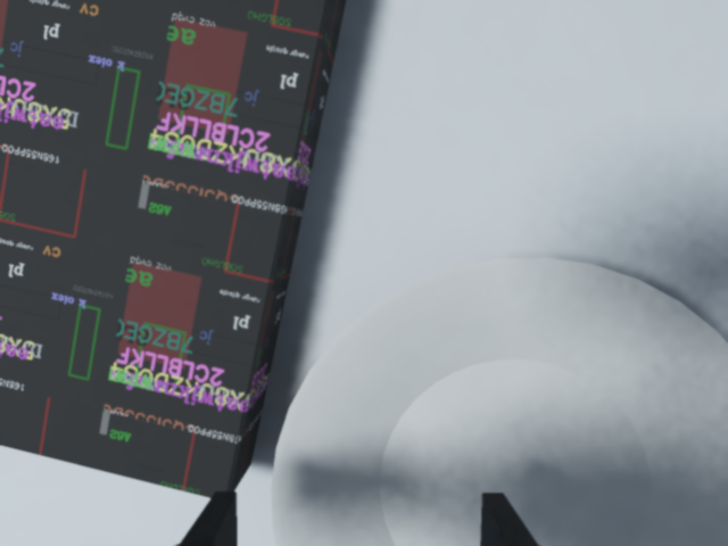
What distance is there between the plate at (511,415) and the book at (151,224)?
approx. 14.0 centimetres
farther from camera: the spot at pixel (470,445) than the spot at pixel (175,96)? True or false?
true
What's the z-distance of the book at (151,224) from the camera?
approx. 16.0 centimetres
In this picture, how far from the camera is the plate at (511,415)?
approx. 18.1 centimetres
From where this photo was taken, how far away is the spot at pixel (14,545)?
approx. 20.3 centimetres
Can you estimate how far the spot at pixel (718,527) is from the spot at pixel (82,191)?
approx. 24.0 centimetres
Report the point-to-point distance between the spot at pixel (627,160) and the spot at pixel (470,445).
approx. 11.5 centimetres
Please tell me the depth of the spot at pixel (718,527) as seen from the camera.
approx. 17.1 centimetres
